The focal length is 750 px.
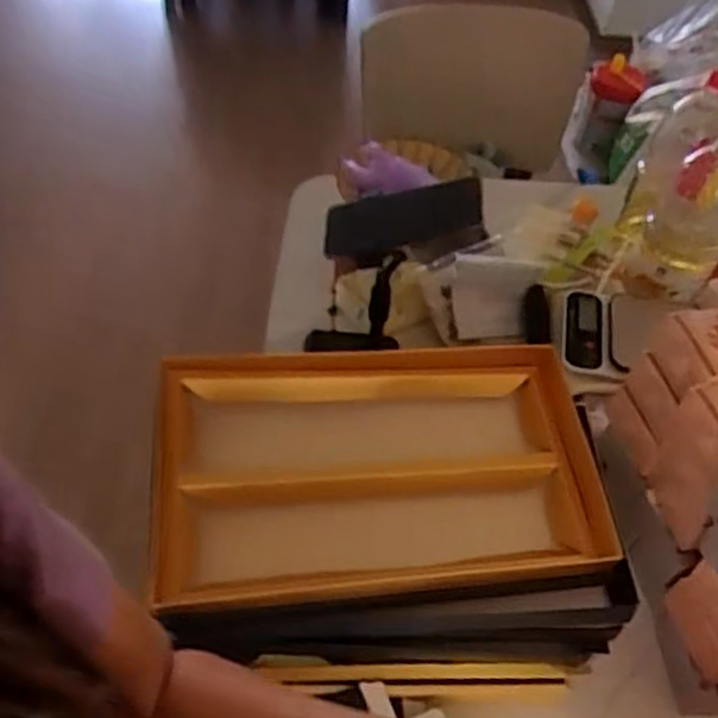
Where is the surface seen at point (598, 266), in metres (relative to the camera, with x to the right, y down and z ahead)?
(0.342, -0.131, 1.076)

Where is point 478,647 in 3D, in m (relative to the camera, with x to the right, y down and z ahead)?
(0.112, 0.270, 0.707)

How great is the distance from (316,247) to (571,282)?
38.1 centimetres

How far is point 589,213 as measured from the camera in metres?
1.127

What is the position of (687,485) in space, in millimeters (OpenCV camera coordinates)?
(311, 120, 715)

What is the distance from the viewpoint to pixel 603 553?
645 millimetres

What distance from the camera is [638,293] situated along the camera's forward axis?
1050mm

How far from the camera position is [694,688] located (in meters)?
0.723

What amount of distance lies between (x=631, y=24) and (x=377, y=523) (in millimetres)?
2319

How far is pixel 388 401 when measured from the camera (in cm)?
75.5

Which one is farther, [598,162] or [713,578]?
[598,162]

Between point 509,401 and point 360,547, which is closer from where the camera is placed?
point 360,547

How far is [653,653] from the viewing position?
779 mm

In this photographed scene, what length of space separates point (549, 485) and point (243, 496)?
0.282 m

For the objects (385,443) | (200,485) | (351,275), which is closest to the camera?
(200,485)

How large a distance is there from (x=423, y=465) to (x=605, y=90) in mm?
1550

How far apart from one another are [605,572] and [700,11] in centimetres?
157.5

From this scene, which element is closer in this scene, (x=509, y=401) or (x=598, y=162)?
(x=509, y=401)

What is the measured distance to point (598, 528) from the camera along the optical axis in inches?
26.70

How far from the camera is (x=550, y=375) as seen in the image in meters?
0.767

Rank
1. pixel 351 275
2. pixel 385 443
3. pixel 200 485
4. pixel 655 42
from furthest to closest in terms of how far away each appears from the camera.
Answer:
pixel 655 42 > pixel 351 275 > pixel 385 443 > pixel 200 485

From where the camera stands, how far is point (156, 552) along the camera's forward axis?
63.4 cm

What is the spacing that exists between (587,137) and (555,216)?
931mm
